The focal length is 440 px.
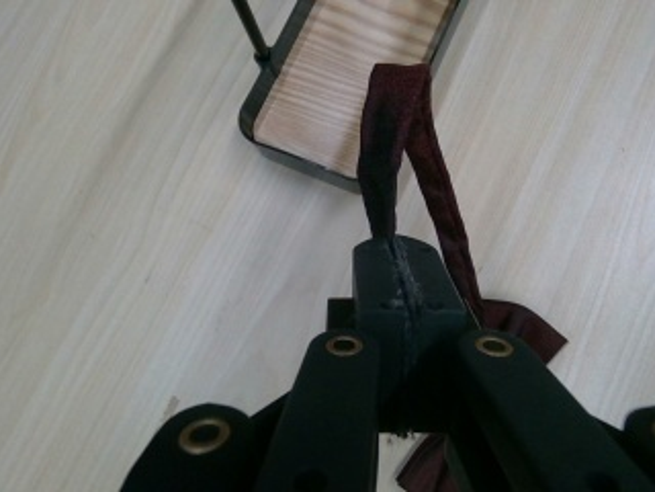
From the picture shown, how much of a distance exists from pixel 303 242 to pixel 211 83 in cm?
13.6

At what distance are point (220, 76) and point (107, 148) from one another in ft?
0.311

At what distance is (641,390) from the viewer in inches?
9.36

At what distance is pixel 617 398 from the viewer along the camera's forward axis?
239 millimetres

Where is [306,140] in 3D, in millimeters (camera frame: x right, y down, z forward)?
(-13, -68, 286)

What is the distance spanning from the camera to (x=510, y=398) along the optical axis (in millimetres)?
60

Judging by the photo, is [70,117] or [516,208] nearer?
[516,208]

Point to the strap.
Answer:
[400,132]

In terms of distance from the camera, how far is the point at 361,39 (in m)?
0.292

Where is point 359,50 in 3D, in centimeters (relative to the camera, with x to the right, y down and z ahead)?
(2.1, -12.9, 29.1)

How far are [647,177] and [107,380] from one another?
0.360m

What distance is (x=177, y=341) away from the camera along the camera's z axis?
0.942 ft

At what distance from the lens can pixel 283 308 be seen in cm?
27.9

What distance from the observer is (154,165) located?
31.3 centimetres

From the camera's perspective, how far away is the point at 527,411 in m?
0.057

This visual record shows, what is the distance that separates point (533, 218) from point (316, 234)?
0.441ft

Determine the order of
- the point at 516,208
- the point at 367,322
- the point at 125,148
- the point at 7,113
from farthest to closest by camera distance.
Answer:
the point at 7,113, the point at 125,148, the point at 516,208, the point at 367,322

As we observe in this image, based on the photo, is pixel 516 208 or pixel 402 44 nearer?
pixel 516 208
